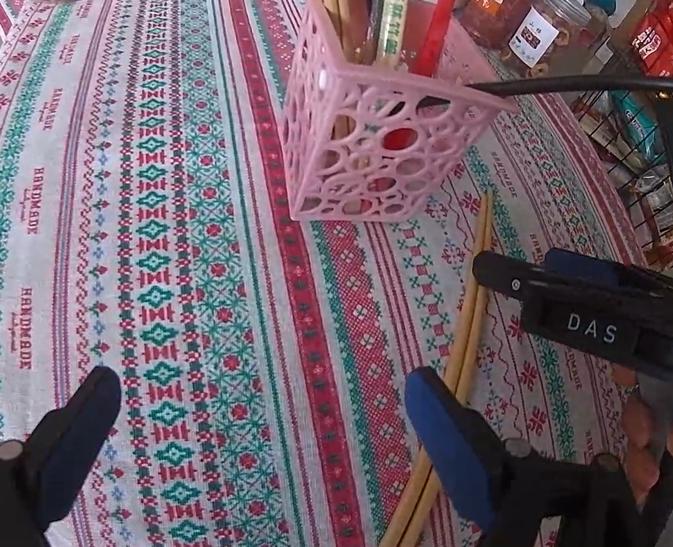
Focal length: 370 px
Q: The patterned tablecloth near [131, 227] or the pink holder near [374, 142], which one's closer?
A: the pink holder
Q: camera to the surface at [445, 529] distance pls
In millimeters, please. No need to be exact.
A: 149 mm
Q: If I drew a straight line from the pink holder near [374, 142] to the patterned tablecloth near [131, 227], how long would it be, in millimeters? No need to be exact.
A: 119 mm
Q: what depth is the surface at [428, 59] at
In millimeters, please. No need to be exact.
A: 151 mm
